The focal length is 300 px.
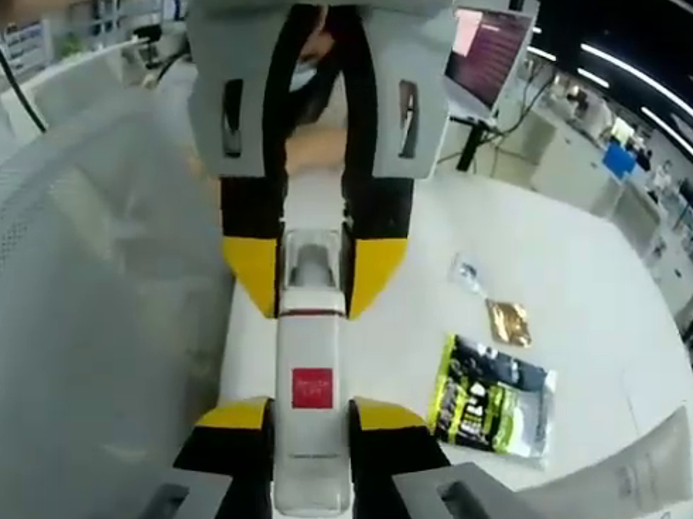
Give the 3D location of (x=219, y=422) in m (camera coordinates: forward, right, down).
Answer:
(0.079, -0.039, 0.052)

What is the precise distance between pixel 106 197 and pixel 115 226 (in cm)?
2.5

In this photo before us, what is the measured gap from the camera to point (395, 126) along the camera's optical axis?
0.298ft

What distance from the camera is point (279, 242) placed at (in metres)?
0.111

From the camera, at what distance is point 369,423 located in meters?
0.084

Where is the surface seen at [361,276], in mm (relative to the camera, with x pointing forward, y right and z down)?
(119, 6, 7)

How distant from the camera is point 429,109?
89 mm

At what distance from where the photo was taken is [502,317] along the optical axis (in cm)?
33.1

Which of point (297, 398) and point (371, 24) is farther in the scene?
point (297, 398)

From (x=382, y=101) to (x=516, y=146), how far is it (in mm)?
3545

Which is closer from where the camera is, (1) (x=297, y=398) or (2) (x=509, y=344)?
(1) (x=297, y=398)

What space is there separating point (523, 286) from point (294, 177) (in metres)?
0.381

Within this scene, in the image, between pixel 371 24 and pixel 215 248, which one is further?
pixel 215 248

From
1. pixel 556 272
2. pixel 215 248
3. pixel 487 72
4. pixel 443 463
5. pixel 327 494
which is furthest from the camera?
pixel 487 72

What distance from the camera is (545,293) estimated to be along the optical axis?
1.259ft

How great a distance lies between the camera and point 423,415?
9.15 inches

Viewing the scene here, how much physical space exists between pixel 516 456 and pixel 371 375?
0.176 metres

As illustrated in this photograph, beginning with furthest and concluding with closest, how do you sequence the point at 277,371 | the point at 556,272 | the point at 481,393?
the point at 556,272, the point at 481,393, the point at 277,371

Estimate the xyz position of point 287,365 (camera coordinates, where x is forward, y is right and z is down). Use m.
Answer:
(0.107, -0.022, 0.040)

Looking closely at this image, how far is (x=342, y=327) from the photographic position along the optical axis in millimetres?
119

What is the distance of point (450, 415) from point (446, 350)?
0.070 metres

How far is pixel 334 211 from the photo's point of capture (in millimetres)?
404

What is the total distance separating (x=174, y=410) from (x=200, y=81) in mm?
227
